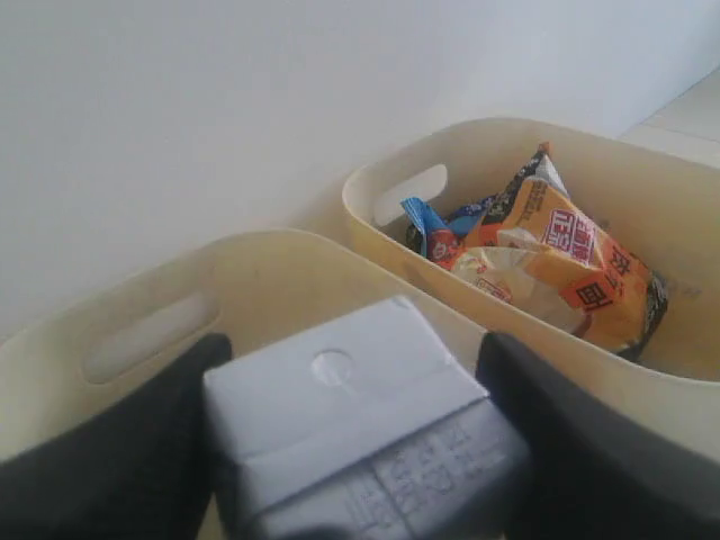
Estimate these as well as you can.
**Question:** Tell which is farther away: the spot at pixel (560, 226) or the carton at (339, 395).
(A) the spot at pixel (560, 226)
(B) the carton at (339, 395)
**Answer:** A

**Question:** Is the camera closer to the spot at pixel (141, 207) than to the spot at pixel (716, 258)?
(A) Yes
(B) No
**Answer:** A

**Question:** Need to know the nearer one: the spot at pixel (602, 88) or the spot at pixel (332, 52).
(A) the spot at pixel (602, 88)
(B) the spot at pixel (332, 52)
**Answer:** B

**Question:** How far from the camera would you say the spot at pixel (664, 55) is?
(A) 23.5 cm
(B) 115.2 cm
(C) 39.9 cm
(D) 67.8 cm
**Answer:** D

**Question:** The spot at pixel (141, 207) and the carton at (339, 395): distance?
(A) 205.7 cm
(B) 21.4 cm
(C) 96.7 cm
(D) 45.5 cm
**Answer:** B

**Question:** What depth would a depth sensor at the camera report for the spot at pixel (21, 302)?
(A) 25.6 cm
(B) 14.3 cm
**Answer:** A

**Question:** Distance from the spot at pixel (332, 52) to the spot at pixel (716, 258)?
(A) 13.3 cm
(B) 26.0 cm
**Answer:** B

